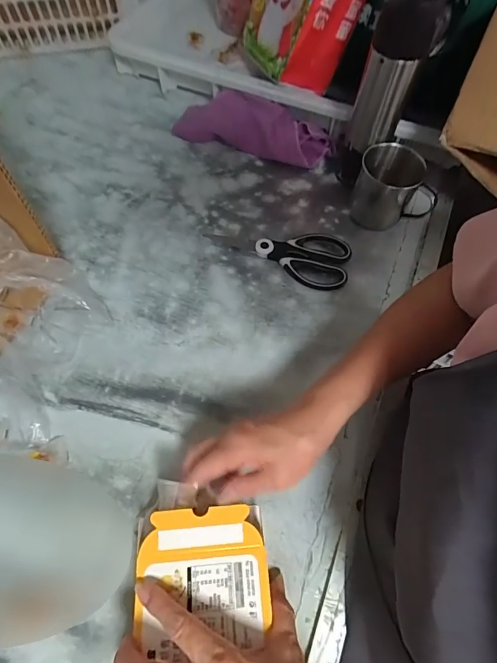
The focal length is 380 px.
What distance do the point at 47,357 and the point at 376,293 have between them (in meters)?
0.404

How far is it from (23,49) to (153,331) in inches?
27.54

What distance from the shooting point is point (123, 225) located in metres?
0.535

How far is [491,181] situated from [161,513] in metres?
0.556

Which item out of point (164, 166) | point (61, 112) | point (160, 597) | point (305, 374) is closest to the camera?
point (160, 597)

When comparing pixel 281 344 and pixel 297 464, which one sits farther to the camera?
pixel 281 344

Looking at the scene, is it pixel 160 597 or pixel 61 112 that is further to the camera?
pixel 61 112

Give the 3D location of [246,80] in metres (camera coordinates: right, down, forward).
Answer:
(-0.002, -0.398, 0.609)

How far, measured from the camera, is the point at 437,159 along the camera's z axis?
58.7cm

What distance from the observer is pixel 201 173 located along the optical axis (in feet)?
1.990

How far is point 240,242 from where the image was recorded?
52.3cm

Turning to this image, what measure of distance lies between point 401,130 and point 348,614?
1.937ft

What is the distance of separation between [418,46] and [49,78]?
0.672 meters

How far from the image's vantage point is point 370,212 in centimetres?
54.8

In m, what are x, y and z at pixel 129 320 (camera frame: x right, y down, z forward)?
(-0.144, -0.014, 0.465)

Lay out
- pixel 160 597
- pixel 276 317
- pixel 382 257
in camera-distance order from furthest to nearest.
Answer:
1. pixel 382 257
2. pixel 276 317
3. pixel 160 597

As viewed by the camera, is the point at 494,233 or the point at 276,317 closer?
the point at 494,233

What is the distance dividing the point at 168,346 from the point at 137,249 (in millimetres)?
153

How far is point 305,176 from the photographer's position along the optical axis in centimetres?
60.0

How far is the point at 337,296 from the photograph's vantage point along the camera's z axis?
19.09 inches

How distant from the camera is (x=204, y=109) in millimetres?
653

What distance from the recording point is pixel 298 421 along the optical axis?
32.1 cm

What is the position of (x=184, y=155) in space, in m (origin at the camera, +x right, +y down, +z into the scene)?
(-0.104, -0.287, 0.626)
